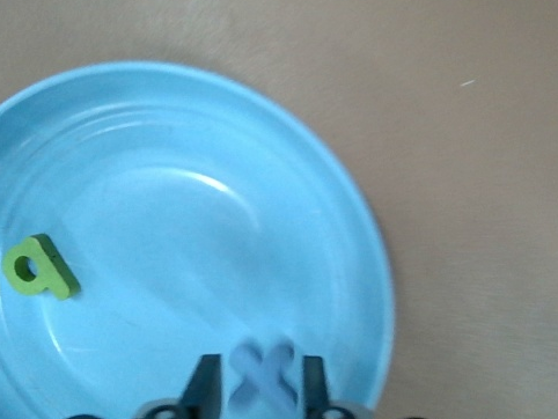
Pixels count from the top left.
Prompt: Estimate how far from the lens the blue plate near (146, 120) is.
A) 188 mm
B) 90 mm
Response: A

Prompt: Tell me the distance from the camera to the surface at (321, 151).
A) 73 mm
B) 170 mm
C) 111 mm
D) 259 mm
Response: B

Prompt: Find the depth of the surface at (364, 101).
A) 189 mm
B) 88 mm
Response: A

Prompt: Depth estimate for the surface at (54, 168), please.
A) 196 mm
B) 341 mm
Response: A

Prompt: Estimate depth: the surface at (342, 94).
A) 1858 mm
B) 190 mm
C) 406 mm
D) 868 mm
Response: B

